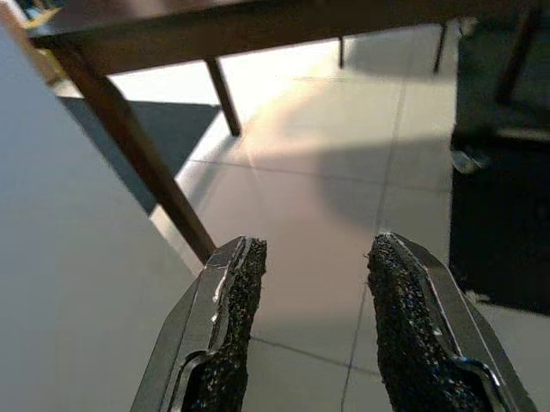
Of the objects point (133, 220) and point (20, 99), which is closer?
point (20, 99)

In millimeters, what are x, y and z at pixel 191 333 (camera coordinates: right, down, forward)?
(-17, 26, 69)

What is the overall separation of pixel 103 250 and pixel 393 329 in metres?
0.440

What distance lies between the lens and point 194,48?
49.6cm

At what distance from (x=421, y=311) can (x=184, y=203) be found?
0.775m

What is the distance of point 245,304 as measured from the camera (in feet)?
0.273

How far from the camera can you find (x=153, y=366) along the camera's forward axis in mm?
63

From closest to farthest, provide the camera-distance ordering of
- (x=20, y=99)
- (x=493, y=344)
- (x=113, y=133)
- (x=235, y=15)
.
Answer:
(x=493, y=344) < (x=20, y=99) < (x=235, y=15) < (x=113, y=133)

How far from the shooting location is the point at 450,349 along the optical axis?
2.61 inches

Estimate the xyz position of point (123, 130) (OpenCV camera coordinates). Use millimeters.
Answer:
(-275, -135, 621)

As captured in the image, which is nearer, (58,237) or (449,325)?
(449,325)

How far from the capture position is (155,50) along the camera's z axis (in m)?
0.503

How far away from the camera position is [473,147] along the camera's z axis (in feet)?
3.323

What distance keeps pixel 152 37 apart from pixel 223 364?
0.526m

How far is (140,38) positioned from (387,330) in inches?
20.97

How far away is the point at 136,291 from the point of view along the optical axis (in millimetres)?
512

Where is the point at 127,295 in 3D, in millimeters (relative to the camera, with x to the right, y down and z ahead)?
(-214, 129, 497)

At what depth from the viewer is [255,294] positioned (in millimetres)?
95

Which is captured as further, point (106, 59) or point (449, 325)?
point (106, 59)

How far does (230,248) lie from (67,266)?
0.384 metres

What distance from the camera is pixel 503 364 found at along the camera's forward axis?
62 mm

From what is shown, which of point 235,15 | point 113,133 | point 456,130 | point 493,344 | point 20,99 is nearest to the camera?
point 493,344

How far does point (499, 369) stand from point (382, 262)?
36 mm
